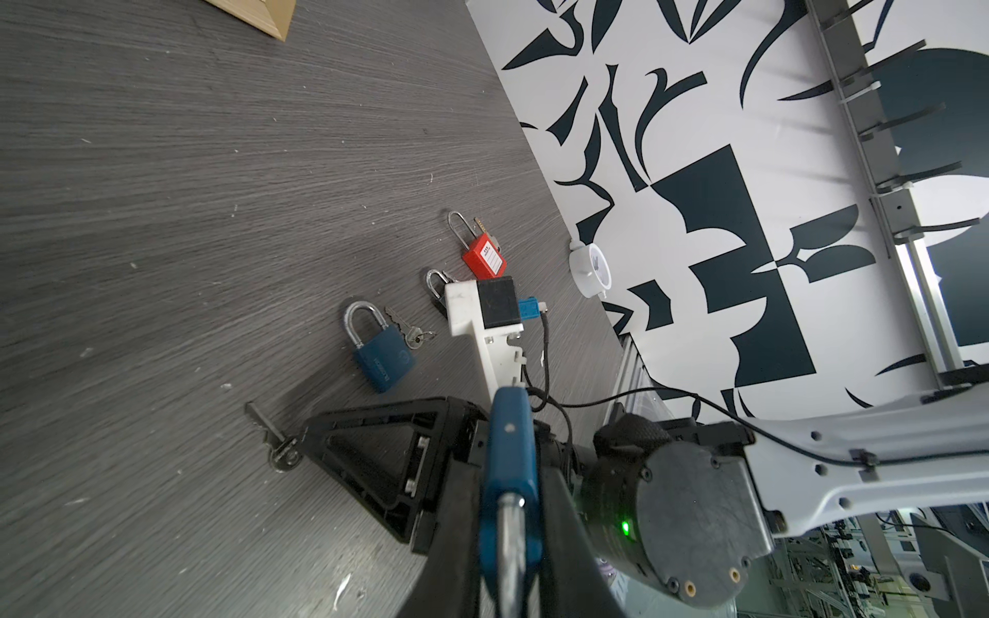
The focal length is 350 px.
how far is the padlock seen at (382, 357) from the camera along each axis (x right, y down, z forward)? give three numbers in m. (-0.090, 0.042, 0.252)
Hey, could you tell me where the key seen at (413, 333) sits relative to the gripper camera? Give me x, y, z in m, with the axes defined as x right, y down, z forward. (-0.080, 0.030, 0.299)
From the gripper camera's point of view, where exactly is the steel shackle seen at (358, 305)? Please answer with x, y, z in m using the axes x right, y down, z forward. (-0.113, 0.007, 0.263)
